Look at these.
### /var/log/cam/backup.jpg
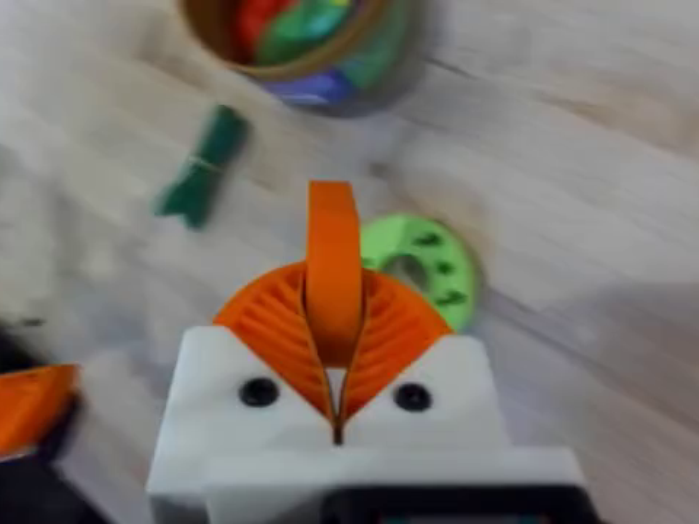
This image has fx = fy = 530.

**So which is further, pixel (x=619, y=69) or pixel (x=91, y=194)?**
pixel (x=91, y=194)

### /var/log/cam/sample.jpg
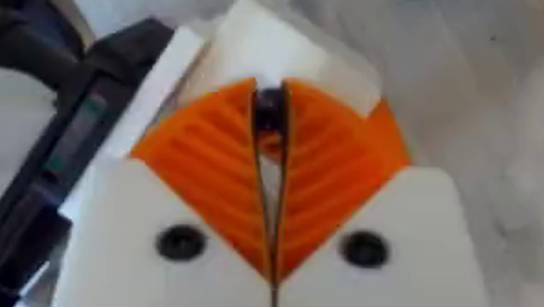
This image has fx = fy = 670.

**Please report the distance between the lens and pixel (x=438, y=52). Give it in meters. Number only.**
0.360

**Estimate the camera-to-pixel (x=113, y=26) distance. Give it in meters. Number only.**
0.393

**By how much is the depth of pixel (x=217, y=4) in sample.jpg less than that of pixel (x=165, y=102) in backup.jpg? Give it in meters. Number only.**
0.066

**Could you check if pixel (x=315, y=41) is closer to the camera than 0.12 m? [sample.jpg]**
No

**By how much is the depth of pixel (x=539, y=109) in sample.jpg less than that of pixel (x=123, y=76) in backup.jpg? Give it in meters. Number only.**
0.097

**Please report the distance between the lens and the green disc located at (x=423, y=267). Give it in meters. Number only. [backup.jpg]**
0.357

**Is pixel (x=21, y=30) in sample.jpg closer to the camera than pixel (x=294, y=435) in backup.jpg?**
No

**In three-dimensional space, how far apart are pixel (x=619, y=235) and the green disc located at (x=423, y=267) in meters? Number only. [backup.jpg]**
0.119

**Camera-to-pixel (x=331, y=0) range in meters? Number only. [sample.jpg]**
0.362

